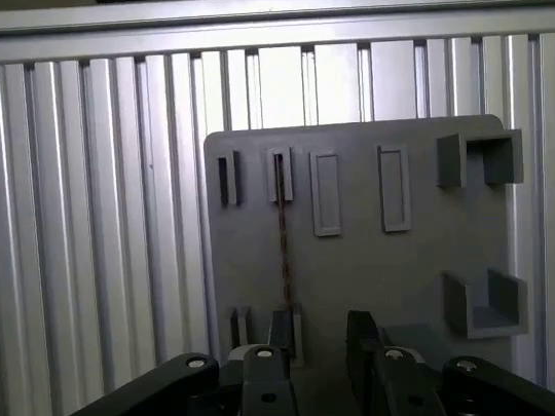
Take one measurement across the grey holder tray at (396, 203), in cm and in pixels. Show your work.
Actual size ≈ 20.5 cm
Edge pixels: (214, 283), (506, 263)
Apparent size = √((506 − 214)² + (283 − 263)²) = 293 px
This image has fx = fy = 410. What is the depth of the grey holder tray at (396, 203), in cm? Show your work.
Depth = focal length × actual size ÷ apparent size = 410 × 20.5 ÷ 293 = 28.7 cm
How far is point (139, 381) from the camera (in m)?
0.097
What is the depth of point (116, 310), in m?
0.293
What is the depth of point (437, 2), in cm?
27.9
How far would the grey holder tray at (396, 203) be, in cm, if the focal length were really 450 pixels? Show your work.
Depth = focal length × actual size ÷ apparent size = 450 × 20.5 ÷ 293 = 31.5 cm
